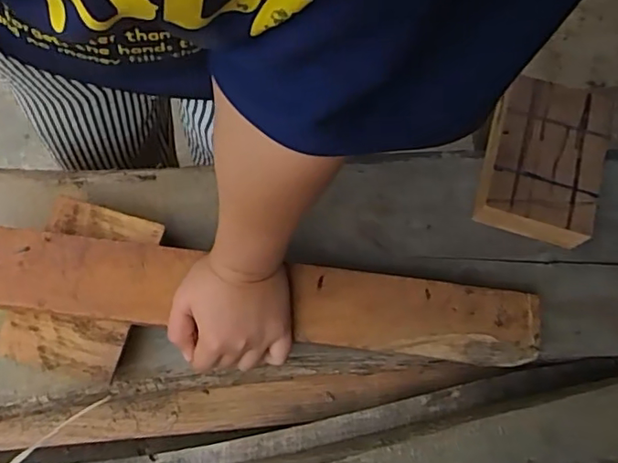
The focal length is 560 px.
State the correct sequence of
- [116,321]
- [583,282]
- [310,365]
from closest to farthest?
[116,321] < [310,365] < [583,282]

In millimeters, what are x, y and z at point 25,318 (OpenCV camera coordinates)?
(-250, 77, 480)

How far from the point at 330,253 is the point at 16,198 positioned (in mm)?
336

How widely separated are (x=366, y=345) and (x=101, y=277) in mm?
241

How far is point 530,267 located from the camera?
58.9 cm

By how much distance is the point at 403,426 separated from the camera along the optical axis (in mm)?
525

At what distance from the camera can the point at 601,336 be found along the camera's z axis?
22.54 inches

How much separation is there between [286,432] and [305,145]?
0.35m

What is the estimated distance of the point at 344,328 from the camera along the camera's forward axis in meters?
0.50

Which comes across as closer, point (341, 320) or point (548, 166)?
point (341, 320)

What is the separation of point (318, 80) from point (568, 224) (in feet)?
1.38

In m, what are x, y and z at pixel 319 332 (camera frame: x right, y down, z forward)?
(0.009, 0.091, 0.501)

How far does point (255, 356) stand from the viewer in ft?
1.59

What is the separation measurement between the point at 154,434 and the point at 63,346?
129mm

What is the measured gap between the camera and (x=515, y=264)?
1.904 feet

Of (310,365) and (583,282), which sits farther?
(583,282)

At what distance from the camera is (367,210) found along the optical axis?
1.961 feet

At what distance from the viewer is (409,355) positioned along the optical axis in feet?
1.71

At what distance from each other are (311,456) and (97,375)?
8.00 inches

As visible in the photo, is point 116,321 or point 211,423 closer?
point 116,321

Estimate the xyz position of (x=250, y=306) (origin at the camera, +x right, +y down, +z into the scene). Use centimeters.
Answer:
(-4.8, 6.2, 46.3)

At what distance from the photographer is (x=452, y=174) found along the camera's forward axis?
23.99 inches

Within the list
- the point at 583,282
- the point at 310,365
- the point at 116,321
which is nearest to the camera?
the point at 116,321
